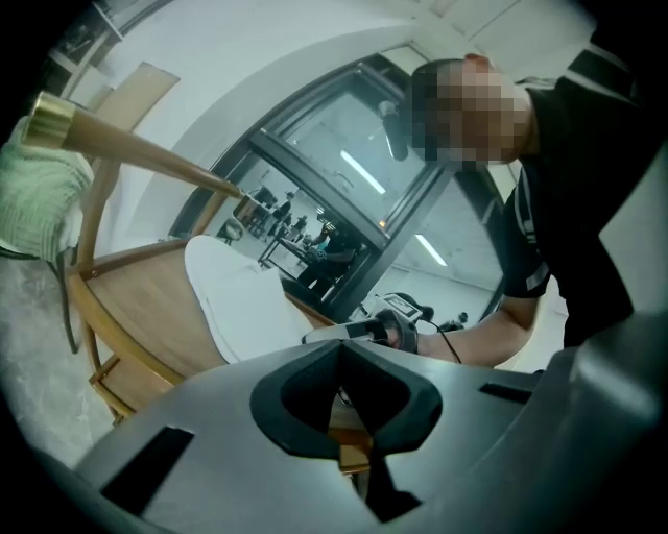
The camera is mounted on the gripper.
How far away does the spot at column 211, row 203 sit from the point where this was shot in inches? 9.7 inches
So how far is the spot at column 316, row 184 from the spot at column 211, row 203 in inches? 20.1 inches
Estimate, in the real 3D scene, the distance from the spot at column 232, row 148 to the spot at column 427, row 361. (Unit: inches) 35.5 inches
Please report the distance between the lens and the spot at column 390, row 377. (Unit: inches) 2.4 inches
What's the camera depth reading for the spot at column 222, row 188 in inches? 8.8 inches
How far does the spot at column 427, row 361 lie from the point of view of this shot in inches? 2.8 inches
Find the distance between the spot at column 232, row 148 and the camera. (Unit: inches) 20.8 inches
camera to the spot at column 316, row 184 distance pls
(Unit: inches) 26.1 inches
